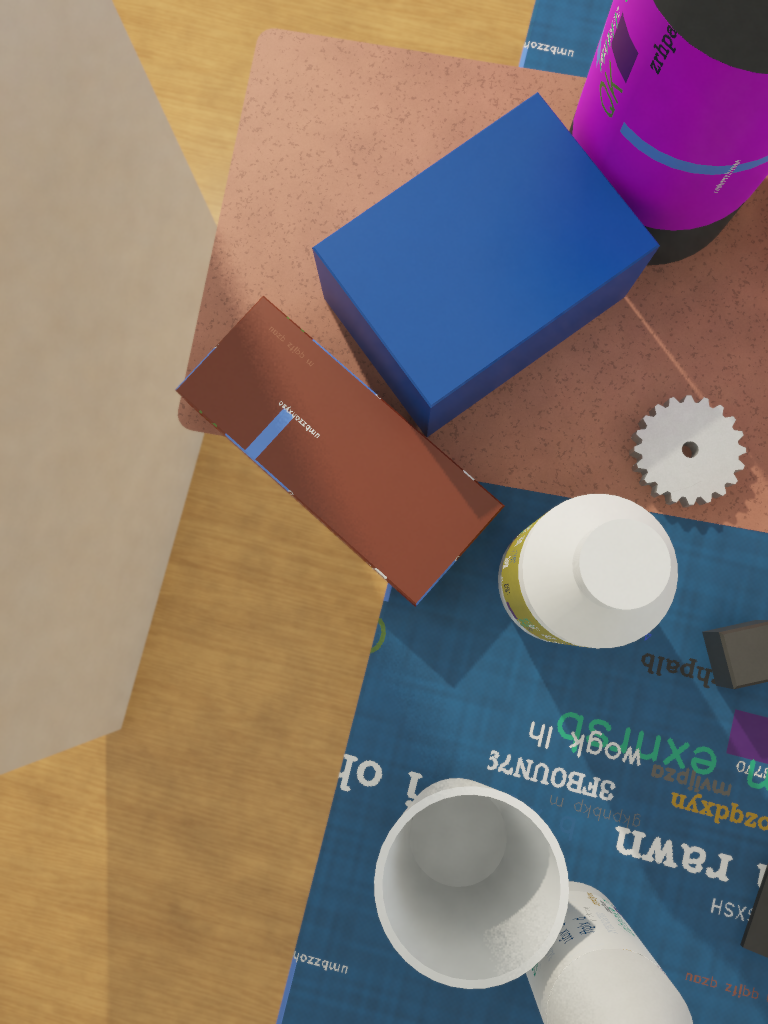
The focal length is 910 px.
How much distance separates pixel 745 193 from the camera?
383 mm

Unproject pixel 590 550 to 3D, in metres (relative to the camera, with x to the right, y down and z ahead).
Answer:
(0.068, 0.013, 0.302)

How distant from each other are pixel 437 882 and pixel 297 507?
2.614ft

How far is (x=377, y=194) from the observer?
449 mm

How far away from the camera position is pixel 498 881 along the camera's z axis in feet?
1.29

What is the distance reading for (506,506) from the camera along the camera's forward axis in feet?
1.41

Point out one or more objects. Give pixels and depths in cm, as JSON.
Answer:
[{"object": "gear", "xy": [703, 444], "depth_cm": 42.1}, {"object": "cup", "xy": [471, 885], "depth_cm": 40.5}]

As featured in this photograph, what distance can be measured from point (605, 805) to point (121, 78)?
62.1 cm

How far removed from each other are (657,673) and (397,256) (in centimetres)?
22.0

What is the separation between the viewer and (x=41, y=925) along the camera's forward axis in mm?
1116

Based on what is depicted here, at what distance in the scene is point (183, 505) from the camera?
1.17 metres

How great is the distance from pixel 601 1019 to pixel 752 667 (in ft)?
0.54

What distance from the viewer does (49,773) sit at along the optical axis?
1.14 m

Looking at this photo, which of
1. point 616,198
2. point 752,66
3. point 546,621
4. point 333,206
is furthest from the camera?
point 333,206

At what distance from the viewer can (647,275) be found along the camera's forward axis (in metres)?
0.44

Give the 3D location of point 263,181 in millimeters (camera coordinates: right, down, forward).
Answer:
(-60, -163, 451)

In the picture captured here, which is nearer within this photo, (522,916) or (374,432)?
(522,916)

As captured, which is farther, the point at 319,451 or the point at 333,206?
the point at 333,206
